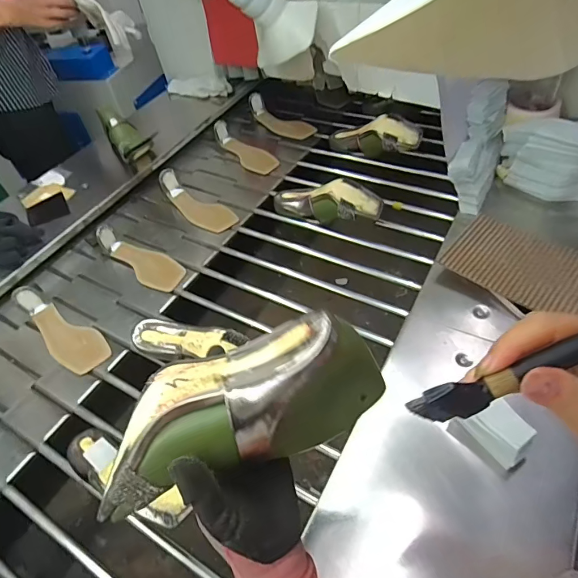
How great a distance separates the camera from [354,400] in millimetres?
308

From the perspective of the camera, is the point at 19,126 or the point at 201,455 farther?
the point at 19,126

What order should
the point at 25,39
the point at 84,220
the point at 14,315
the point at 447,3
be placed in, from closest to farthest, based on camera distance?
1. the point at 447,3
2. the point at 14,315
3. the point at 84,220
4. the point at 25,39

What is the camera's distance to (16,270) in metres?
0.815

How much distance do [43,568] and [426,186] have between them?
3.186 ft

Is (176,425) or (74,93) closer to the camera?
(176,425)

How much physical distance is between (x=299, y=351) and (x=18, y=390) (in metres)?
0.604

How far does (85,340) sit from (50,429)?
0.154 m

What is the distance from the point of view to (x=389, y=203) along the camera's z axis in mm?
867

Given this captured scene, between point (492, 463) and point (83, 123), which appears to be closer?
point (492, 463)

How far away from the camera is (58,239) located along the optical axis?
871mm

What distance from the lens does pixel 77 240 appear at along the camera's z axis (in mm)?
888

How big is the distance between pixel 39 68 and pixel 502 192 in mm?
1192

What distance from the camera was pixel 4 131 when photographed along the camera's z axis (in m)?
1.152

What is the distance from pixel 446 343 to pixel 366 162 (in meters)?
0.514

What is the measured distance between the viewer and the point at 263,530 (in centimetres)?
29.9

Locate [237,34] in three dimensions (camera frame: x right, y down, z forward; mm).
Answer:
(-125, -622, 1020)

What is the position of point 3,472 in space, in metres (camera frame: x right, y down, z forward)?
(-0.399, 0.256, 0.584)

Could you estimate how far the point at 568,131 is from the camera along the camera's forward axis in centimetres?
68.1

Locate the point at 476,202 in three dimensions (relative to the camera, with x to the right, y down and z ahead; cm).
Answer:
(32.6, -15.0, 72.5)

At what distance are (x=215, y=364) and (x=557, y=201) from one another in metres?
0.705

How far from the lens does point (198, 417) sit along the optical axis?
11.32 inches

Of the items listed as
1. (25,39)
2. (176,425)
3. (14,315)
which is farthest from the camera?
(25,39)
